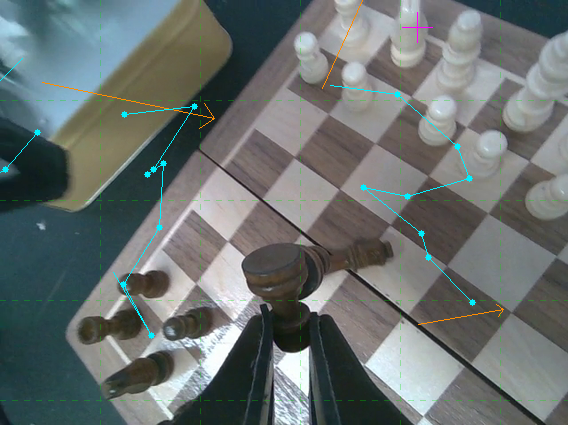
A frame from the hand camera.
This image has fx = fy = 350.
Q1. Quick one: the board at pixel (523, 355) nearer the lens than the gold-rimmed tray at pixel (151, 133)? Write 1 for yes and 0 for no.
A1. 1

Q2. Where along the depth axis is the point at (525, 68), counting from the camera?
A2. Approximately 16.1 centimeters

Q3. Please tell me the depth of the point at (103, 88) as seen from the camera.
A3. Approximately 19.9 centimeters

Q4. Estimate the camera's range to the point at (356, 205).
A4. Approximately 17.2 centimeters

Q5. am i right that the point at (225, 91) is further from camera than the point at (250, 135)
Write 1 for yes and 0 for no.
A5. 1

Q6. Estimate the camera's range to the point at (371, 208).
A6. Approximately 17.0 centimeters

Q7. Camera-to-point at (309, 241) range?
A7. Approximately 17.6 centimeters

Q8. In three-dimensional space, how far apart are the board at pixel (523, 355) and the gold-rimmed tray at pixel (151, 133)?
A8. Approximately 24.9 centimeters

